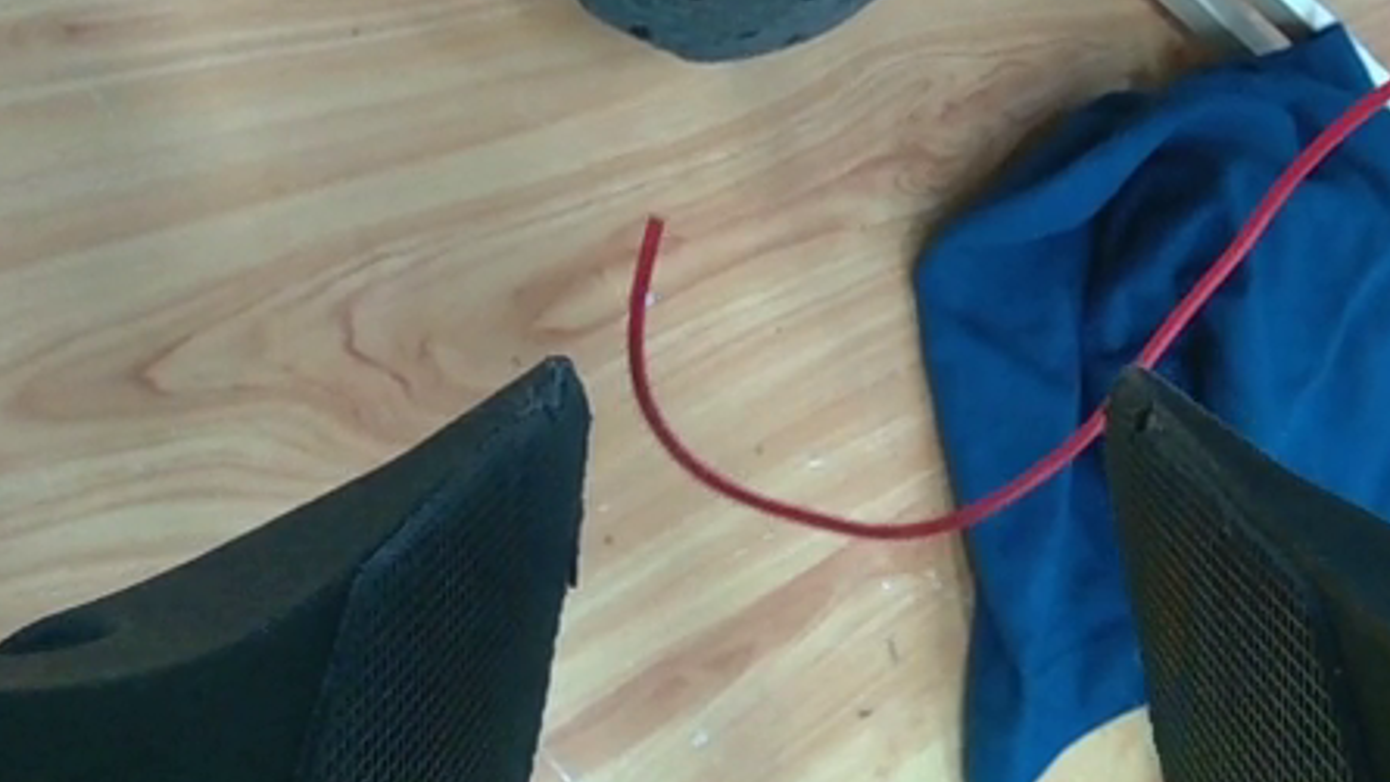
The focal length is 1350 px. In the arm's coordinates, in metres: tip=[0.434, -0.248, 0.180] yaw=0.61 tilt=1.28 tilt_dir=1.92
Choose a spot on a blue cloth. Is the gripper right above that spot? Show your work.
Blue cloth: pixel (1335, 356)
Spot straight below the gripper: (316, 486)
Offset right in the image ≈ 0.296 m
Offset up in the image ≈ 0.060 m
Image right, in the arm's axes = (cos(yaw), sin(yaw)) = (cos(0.61), sin(0.61)) = (0.820, 0.573)
Image up, in the arm's axes = (-sin(yaw), cos(yaw)) = (-0.573, 0.820)
Move = offset right × image right + offset up × image up = 0.296 × (0.820, 0.573) + 0.060 × (-0.573, 0.820) = (0.208, 0.219) m
Goal = tip + move = (0.434, -0.248) + (0.208, 0.219) = (0.642, -0.029) m
Length of the move = √(0.208² + 0.219²) = 0.302 m
Lined up (within 0.02 m)? 0.302 ≥ 0.02, so no
